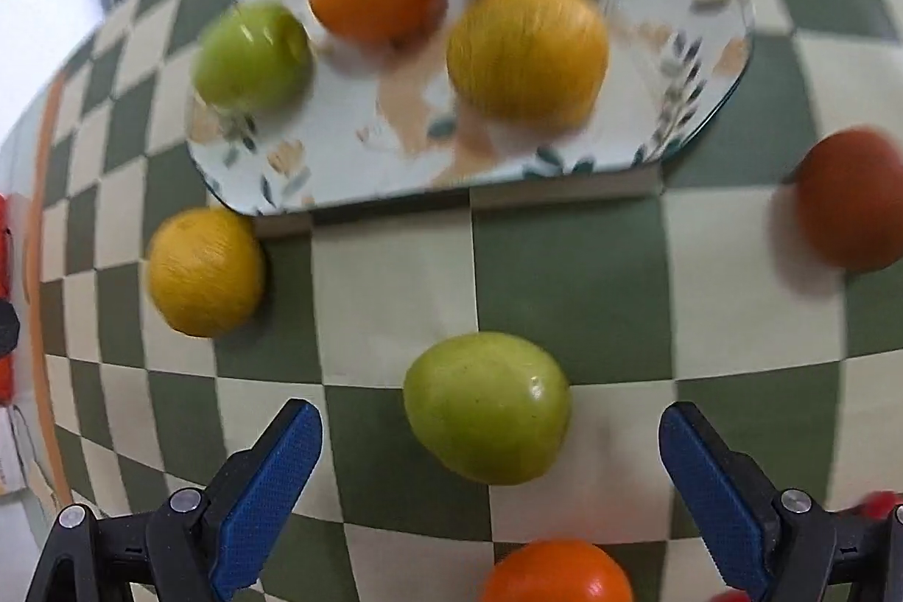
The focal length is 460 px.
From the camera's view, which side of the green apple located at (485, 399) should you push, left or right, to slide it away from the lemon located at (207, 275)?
Left.
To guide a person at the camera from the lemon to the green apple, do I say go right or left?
Right.
